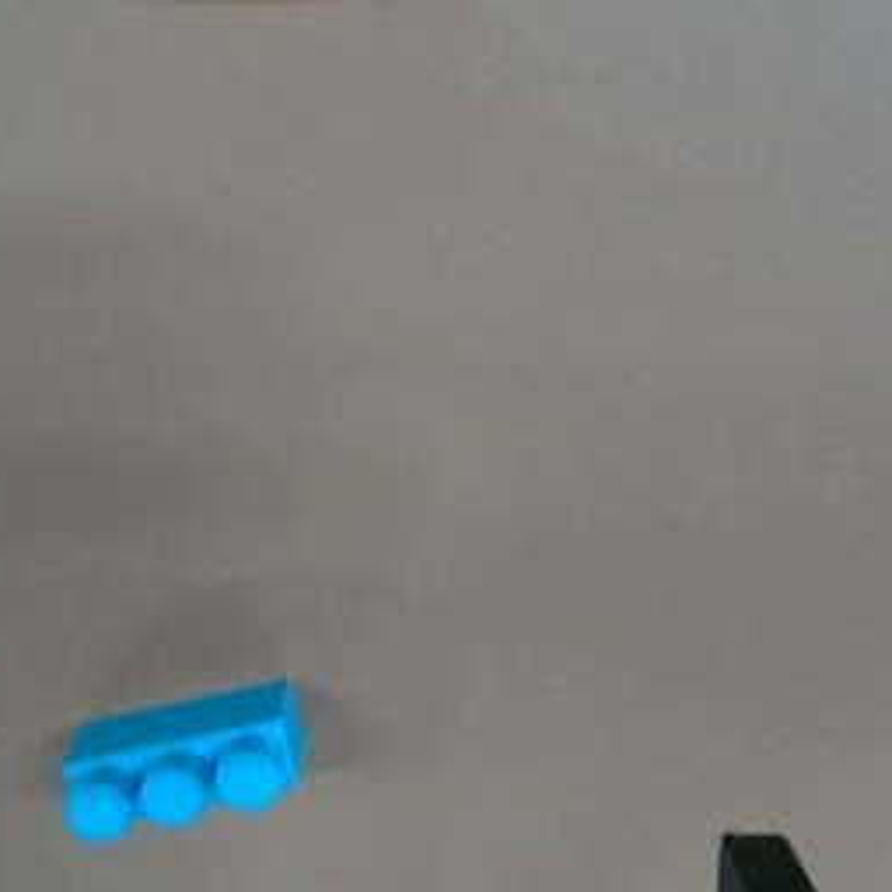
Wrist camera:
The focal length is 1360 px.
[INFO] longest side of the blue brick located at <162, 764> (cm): 10
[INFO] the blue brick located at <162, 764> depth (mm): 554
